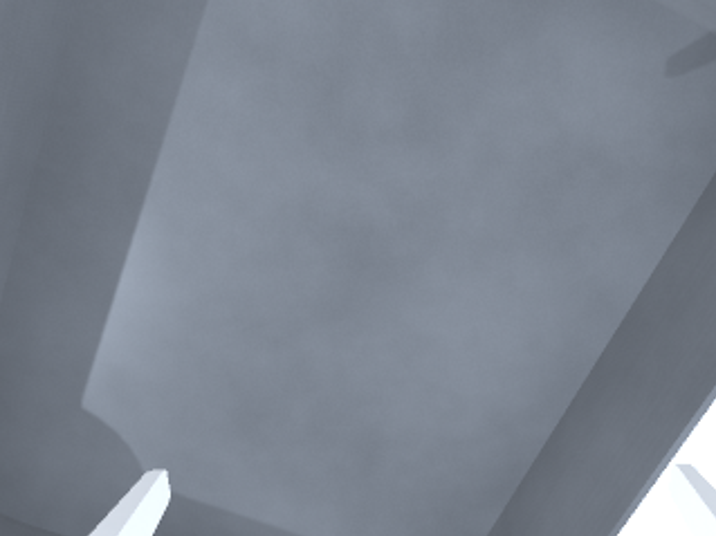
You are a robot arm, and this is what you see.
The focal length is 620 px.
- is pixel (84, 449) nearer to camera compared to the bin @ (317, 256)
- No
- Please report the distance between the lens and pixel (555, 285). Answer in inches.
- Maybe 8.5 inches.
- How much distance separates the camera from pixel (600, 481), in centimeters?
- It's about 19.1 centimeters away.
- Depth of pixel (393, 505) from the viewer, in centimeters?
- Roughly 25.3 centimeters from the viewpoint.
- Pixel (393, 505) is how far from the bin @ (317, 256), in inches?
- I get 4.4 inches.
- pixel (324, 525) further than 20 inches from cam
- No
